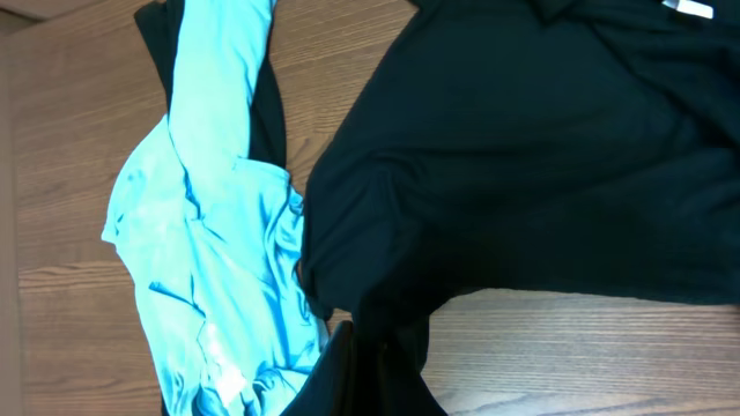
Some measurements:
How far is the cloth at (522, 150) from me, looking through this camera, in mm? Reply in plain English.
Answer:
Estimated at 348 mm.
how far away is point (204, 191) from the camera in this shot
Report lengths in mm. Reply in plain English.
Answer:
That's 441 mm.
Tell me which of point (86, 255) and point (377, 245) sits nearer to the lens. Reply in plain English.
Answer:
Going with point (377, 245).
Of point (404, 66) and point (656, 292), which sits deeper in the scene? Reply in plain English.
Answer:
Point (404, 66) lies farther out.
Compare point (368, 37) with point (648, 386): which one is closer to the camera? Reply in plain English.
Answer:
point (648, 386)
